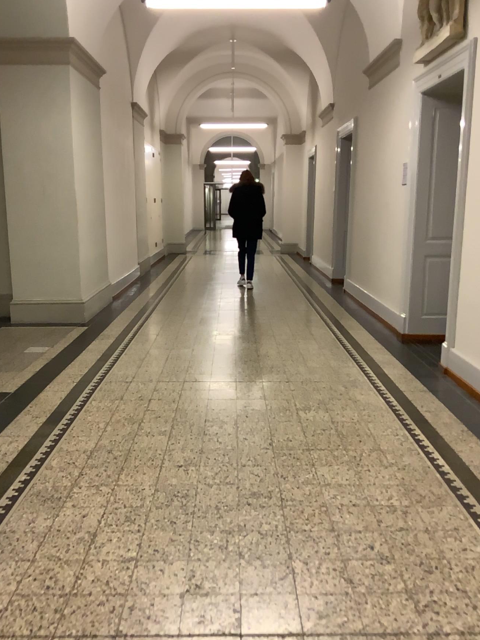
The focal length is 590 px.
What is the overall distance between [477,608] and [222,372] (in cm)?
281

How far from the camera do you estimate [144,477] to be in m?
2.94

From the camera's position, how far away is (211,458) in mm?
3150

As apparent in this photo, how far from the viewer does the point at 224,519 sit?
2569 mm

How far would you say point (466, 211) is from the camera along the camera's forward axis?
4404mm

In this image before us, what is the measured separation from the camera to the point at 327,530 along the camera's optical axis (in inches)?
97.5

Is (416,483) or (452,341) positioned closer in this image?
(416,483)

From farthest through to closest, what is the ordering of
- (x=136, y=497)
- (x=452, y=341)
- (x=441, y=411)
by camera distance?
(x=452, y=341) > (x=441, y=411) > (x=136, y=497)

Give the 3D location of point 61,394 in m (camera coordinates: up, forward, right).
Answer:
(-0.52, 4.11, -1.25)

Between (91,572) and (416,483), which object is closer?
(91,572)

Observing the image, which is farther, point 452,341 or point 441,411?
point 452,341

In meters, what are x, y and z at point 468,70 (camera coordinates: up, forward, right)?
(1.81, 4.22, 1.66)

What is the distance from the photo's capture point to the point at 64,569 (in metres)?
2.22

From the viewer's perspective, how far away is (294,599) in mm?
2061

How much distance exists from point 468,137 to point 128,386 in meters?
3.09

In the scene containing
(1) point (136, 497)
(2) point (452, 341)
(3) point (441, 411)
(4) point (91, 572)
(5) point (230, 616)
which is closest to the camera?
(5) point (230, 616)

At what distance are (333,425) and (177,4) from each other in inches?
142

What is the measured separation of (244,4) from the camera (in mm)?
4702

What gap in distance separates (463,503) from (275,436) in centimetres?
111

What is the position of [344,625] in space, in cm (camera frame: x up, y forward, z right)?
(-100, 195, 34)

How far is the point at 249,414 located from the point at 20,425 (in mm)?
1418

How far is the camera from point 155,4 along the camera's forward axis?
4.80m

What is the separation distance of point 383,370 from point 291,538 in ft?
8.30
